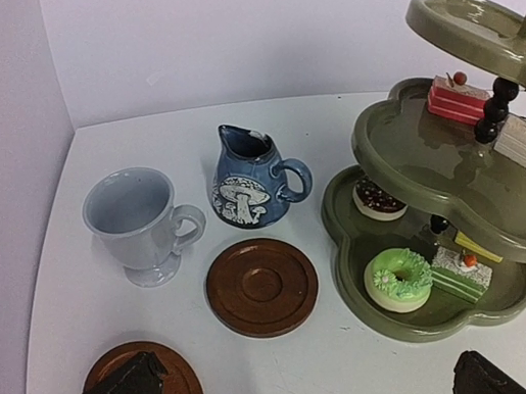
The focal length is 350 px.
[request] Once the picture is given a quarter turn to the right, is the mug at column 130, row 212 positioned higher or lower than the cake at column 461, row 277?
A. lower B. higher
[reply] B
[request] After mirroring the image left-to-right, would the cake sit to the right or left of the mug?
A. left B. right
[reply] A
